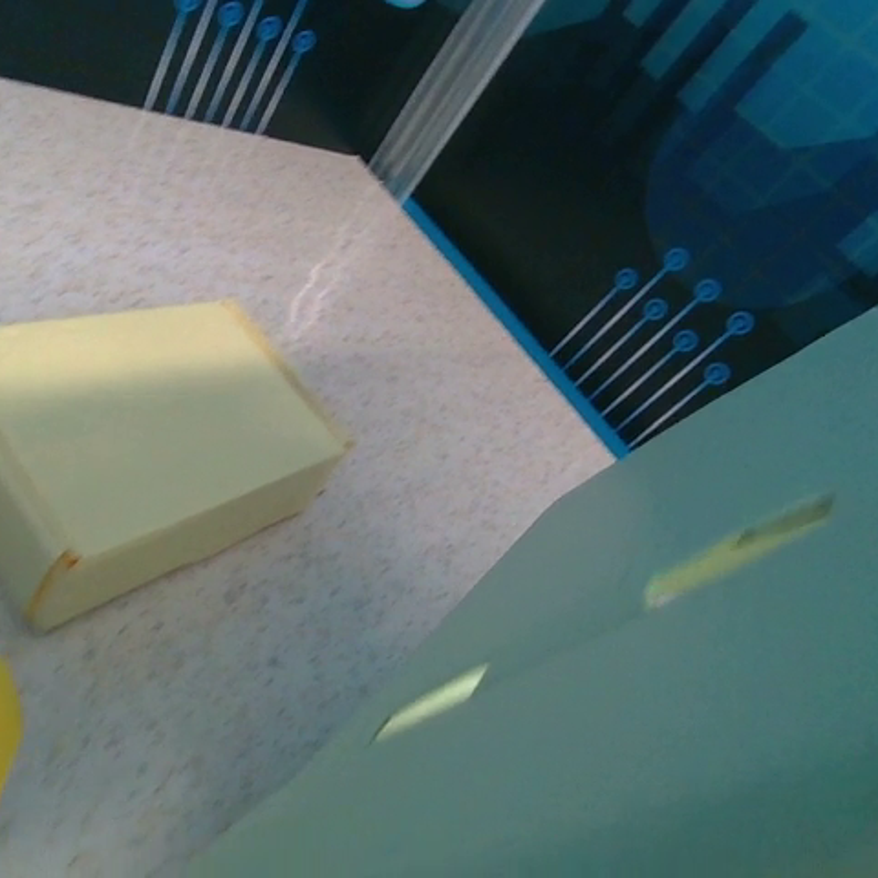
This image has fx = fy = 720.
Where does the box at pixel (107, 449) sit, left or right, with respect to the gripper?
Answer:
left
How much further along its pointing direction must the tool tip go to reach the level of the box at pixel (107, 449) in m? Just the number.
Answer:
0.156
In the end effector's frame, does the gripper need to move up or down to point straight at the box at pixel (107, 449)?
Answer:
down
